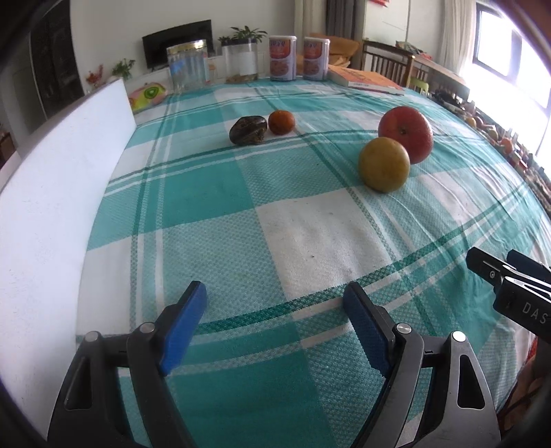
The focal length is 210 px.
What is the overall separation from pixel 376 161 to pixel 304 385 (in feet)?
0.534

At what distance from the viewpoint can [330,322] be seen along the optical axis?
104 millimetres

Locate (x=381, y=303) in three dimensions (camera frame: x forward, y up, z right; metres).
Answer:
(0.110, -0.045, 0.065)

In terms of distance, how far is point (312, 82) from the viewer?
1.355ft

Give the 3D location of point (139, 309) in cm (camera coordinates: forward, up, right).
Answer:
(10.7, -5.1, -8.3)

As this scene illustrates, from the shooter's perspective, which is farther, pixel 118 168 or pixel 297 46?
pixel 297 46

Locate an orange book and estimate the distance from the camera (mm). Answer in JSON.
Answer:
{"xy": [365, 80], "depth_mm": 402}

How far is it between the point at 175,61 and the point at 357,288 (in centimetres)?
50.7

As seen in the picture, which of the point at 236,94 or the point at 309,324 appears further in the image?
the point at 236,94

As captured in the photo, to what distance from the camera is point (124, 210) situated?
0.159 meters

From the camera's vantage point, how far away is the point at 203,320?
0.107 metres

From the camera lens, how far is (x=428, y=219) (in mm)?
150

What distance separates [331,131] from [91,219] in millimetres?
283

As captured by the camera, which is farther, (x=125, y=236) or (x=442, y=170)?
(x=442, y=170)

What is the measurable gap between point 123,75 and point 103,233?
2897 millimetres

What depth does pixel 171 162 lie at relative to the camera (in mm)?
201

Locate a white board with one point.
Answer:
[61, 193]

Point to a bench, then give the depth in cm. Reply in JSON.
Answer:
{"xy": [310, 241], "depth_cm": 13.8}

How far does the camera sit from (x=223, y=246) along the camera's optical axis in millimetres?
137

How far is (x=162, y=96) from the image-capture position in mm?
336
